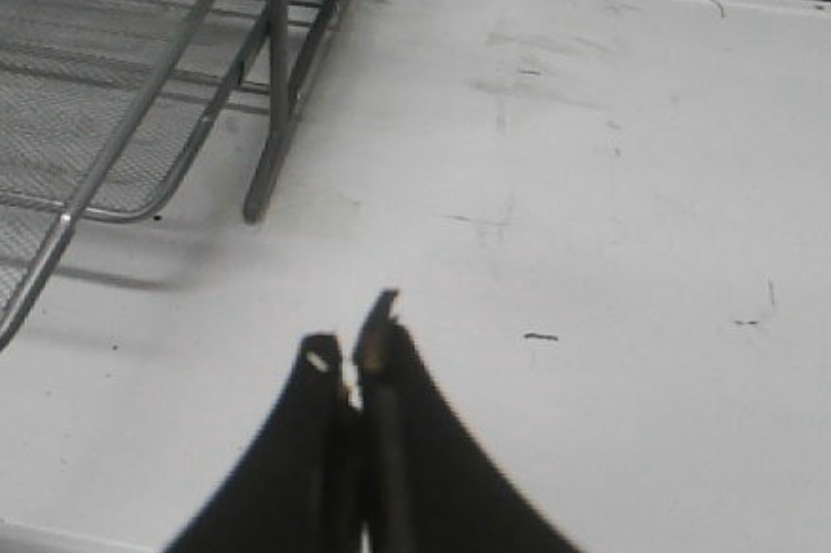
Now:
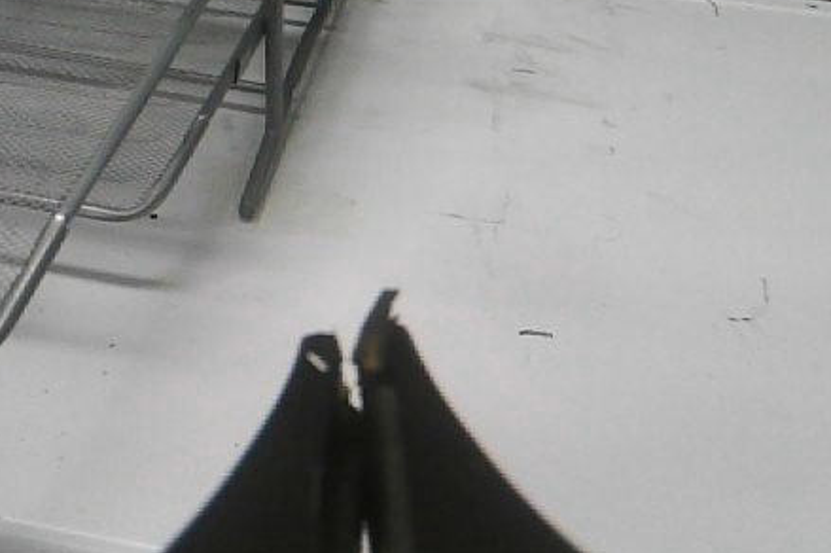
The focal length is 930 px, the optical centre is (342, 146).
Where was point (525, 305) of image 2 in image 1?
[530, 308]
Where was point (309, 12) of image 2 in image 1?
[313, 13]
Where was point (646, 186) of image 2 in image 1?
[651, 188]
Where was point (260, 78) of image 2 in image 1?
[264, 79]
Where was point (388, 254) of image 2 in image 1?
[392, 256]
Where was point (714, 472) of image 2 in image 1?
[720, 477]
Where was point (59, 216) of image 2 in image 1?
[64, 218]
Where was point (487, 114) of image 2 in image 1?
[492, 116]
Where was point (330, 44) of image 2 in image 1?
[334, 45]
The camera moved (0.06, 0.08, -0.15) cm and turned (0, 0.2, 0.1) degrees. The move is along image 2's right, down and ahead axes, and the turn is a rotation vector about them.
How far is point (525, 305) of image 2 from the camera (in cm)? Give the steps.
Match in image 1: (530, 308)
Lens distortion: small
Without the rotation = (530, 308) rotated by (0, -0.2, -0.1) degrees = (527, 308)
Disparity in y = 308 - 305 = 3 px, too small to triangulate
Depth ~ 44.1 cm
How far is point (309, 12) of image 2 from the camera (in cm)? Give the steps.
Match in image 1: (313, 13)
Lens distortion: small
Without the rotation = (313, 13) rotated by (0, -0.2, -0.1) degrees = (310, 13)
Disparity in x = 310 - 309 = 1 px, too small to triangulate
Depth ~ 61.8 cm
